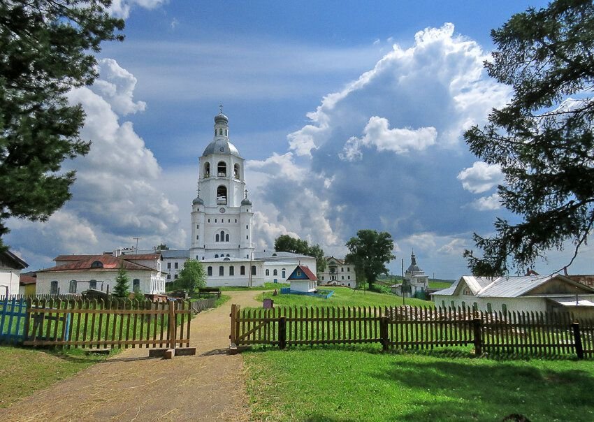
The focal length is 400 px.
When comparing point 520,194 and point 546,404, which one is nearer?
point 546,404

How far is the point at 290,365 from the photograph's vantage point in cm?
938

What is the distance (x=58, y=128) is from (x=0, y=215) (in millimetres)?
1919

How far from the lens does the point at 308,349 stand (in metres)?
11.6

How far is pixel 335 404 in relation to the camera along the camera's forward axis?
21.7ft

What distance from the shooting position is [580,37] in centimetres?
921

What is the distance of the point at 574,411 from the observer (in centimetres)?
735

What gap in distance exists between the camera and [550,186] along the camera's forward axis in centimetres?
1023

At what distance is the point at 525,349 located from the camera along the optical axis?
44.5 feet

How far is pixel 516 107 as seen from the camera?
35.5ft

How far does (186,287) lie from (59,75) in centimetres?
5123

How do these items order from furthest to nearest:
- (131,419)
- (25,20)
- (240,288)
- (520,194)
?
(240,288) → (520,194) → (25,20) → (131,419)

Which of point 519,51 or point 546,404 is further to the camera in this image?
point 519,51

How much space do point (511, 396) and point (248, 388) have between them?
5.23 metres

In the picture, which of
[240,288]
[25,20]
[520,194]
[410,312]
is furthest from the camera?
[240,288]

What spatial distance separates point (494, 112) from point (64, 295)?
34.5m

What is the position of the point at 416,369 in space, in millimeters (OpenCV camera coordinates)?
(2905, 3859, 9852)

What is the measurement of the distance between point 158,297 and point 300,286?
1692 cm

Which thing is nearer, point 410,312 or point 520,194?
point 520,194

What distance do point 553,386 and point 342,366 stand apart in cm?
483

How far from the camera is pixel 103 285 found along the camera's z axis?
150 ft

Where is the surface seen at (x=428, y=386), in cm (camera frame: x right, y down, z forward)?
(271, 362, 836)

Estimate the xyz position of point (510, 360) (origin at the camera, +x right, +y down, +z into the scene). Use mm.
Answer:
(6365, 4449, 12047)
